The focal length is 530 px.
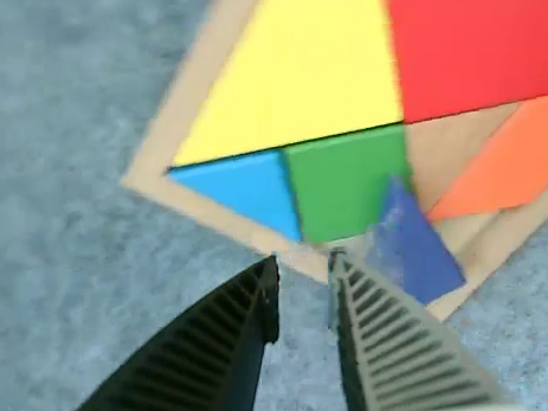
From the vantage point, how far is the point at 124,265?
0.190 metres

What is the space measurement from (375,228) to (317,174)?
0.087 feet

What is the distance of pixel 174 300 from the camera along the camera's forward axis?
7.80 inches

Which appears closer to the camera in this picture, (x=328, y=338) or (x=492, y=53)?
(x=492, y=53)

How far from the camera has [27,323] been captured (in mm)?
204

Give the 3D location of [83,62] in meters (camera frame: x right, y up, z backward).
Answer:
(-0.053, 0.040, -0.153)

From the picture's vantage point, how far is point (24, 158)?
6.65 inches

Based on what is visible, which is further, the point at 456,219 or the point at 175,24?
the point at 456,219

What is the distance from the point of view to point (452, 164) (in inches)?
6.23

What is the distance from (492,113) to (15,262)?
162mm

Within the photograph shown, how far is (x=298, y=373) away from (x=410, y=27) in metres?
0.142

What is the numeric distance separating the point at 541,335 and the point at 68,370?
0.612 ft

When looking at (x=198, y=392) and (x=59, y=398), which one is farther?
(x=59, y=398)

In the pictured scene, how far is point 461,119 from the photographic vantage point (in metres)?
0.151

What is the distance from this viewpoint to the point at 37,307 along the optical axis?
200 millimetres

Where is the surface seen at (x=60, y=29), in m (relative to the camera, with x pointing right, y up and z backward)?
(-0.057, 0.048, -0.148)

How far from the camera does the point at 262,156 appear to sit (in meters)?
0.158
